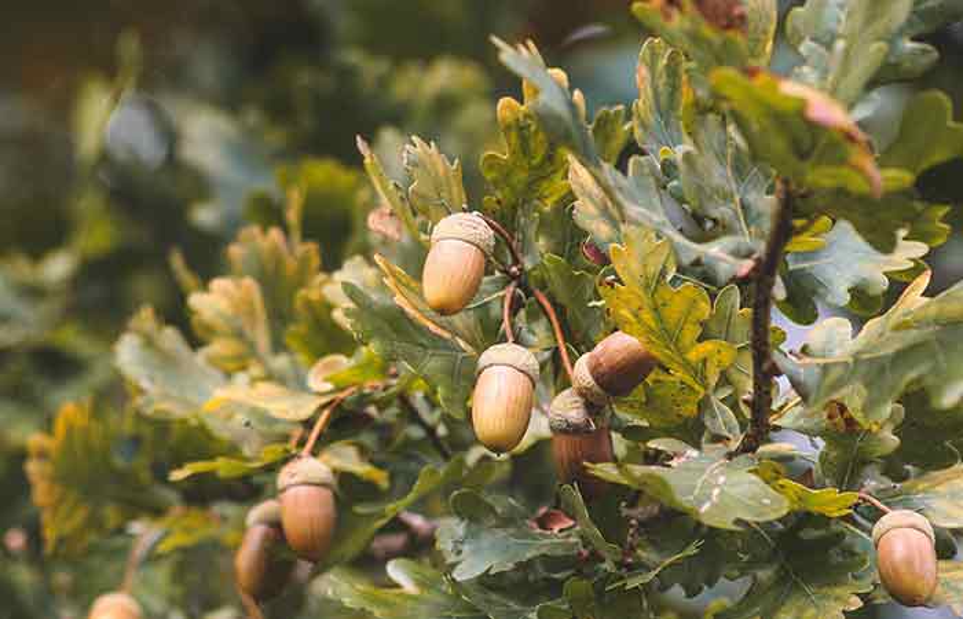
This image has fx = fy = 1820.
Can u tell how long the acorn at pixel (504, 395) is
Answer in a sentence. End to end, the acorn at pixel (504, 395) spans about 2.7 centimetres.
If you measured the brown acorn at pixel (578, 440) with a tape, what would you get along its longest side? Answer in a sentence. In the real world, the longest dimension of the brown acorn at pixel (578, 440) is about 2.9 centimetres.
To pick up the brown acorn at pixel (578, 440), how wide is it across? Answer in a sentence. In reality, the brown acorn at pixel (578, 440) is 1.6 centimetres wide.
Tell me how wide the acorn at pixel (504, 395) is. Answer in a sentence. Measured across, the acorn at pixel (504, 395) comes to 1.5 centimetres.
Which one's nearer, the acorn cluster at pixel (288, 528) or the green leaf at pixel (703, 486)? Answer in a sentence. Between the green leaf at pixel (703, 486) and the acorn cluster at pixel (288, 528), the nearer to the camera turns out to be the green leaf.
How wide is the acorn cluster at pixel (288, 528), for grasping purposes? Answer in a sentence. In reality, the acorn cluster at pixel (288, 528) is 2.5 centimetres wide.
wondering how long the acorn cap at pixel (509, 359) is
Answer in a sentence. At its longest, the acorn cap at pixel (509, 359) measures roughly 1.4 centimetres.
